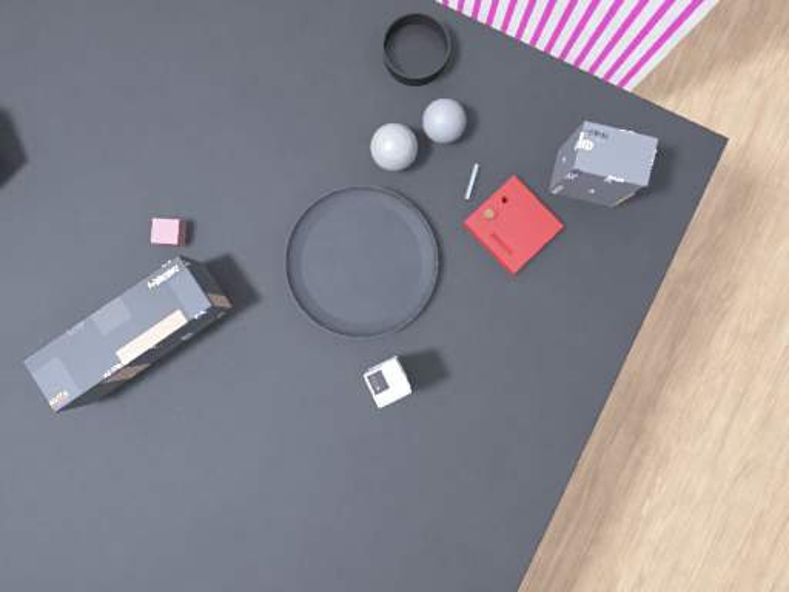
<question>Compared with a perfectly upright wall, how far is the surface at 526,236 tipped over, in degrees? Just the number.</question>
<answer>90</answer>
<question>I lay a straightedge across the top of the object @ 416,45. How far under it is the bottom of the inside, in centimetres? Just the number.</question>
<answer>1.8</answer>
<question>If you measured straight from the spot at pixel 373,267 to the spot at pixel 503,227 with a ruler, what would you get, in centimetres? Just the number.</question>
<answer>12.6</answer>
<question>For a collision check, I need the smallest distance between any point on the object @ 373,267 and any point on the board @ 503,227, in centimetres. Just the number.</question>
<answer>3.2</answer>
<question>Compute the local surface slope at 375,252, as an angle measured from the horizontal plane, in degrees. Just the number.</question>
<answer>0</answer>
